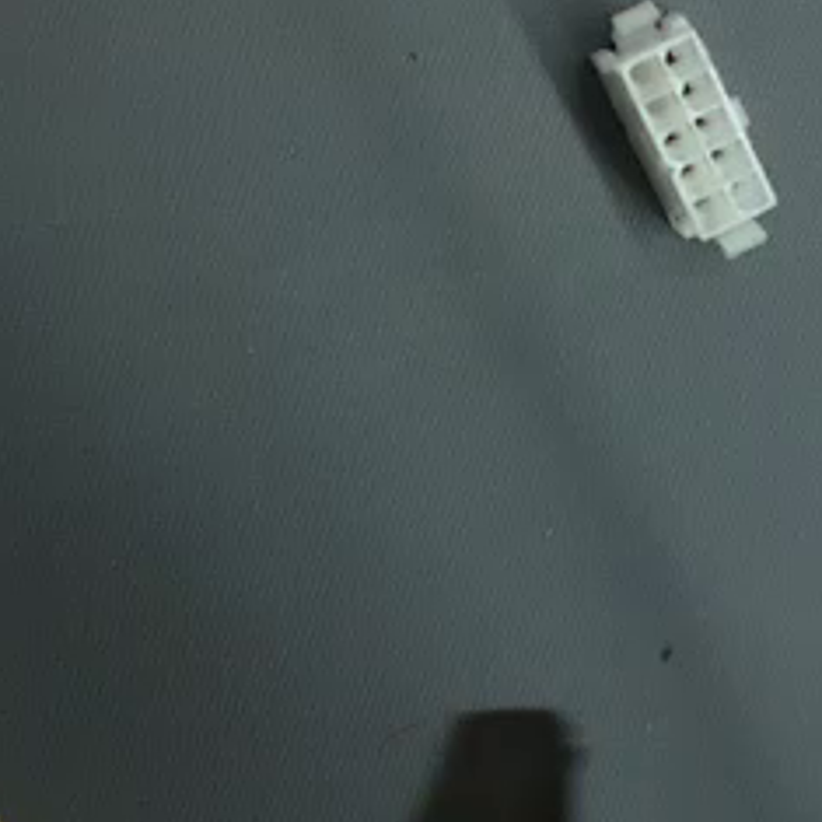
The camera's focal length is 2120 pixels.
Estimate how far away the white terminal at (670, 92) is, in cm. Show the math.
Actual span ≈ 3.3 cm
Opposite edges: (628, 8), (747, 246)
Span in the image = √((747 - 628)² + (246 - 8)²) = 266 px
Depth = focal length · actual span / span in the image = 2120 · 3.3 / 266 = 26.3 cm
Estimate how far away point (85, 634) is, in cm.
26.1
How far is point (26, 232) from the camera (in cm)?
25.5
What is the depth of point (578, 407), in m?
0.262
